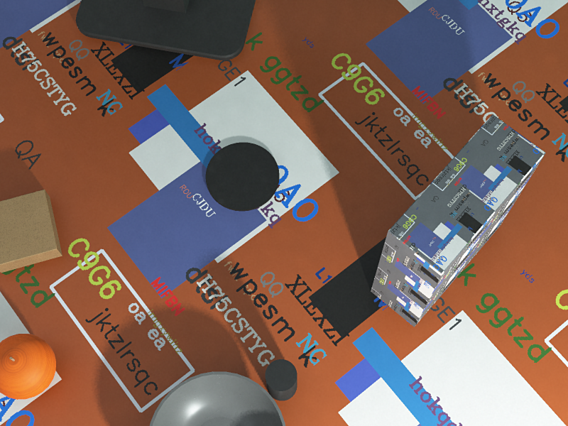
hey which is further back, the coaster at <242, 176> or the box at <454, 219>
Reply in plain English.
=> Between the coaster at <242, 176> and the box at <454, 219>, the greater distance from the camera belongs to the coaster.
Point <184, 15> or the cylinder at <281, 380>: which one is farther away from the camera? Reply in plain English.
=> For point <184, 15> versus the cylinder at <281, 380>, the deeper object is point <184, 15>.
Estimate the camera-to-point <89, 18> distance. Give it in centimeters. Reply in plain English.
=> The range from the camera to point <89, 18> is 112.9 cm.
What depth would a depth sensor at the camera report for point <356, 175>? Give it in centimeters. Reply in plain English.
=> The estimated depth of point <356, 175> from the camera is 105.6 cm.
